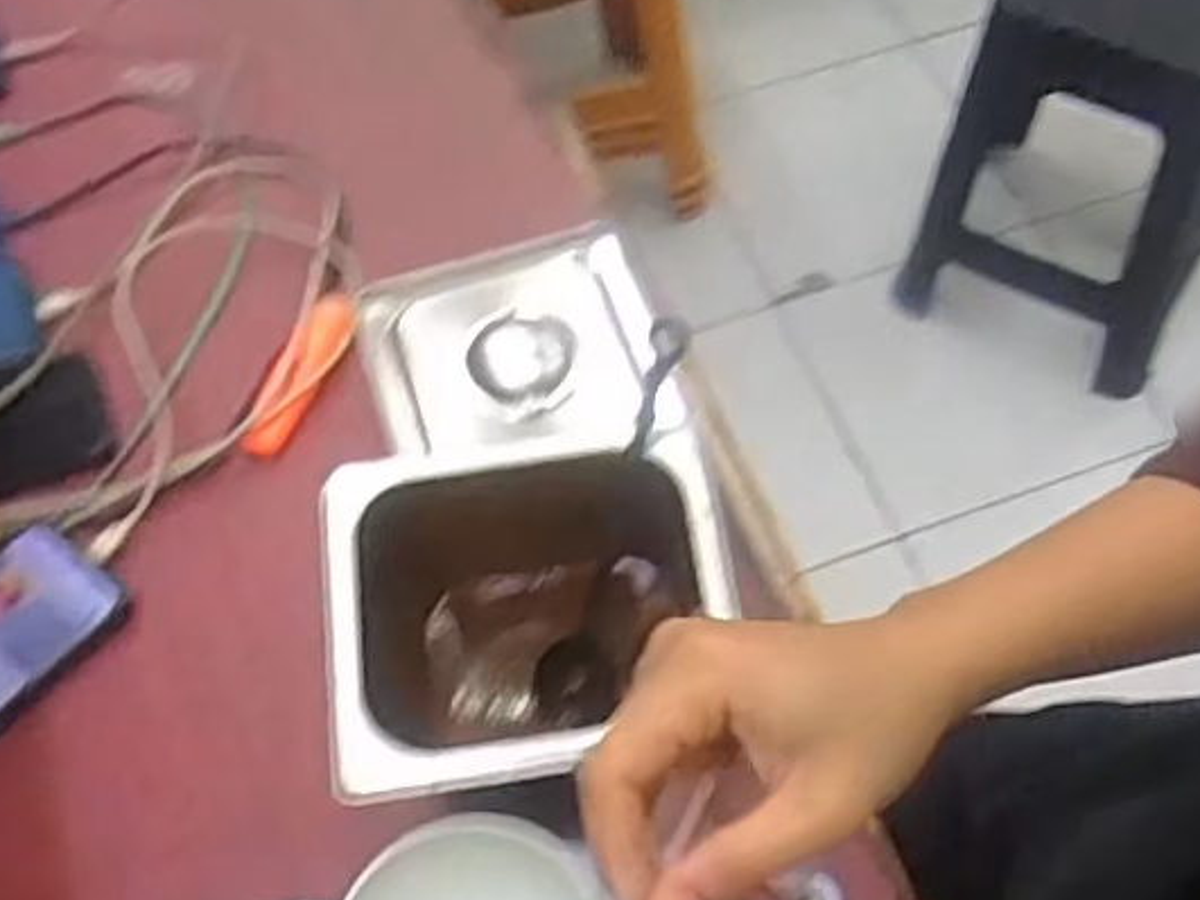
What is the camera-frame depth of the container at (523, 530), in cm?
59.0
